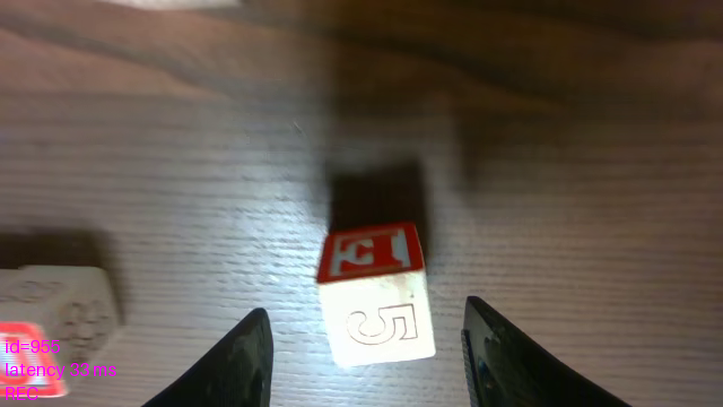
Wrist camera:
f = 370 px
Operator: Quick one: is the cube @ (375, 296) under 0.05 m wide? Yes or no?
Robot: yes
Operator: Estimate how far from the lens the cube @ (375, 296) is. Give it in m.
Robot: 0.097 m
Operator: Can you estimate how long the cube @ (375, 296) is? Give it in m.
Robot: 0.041 m
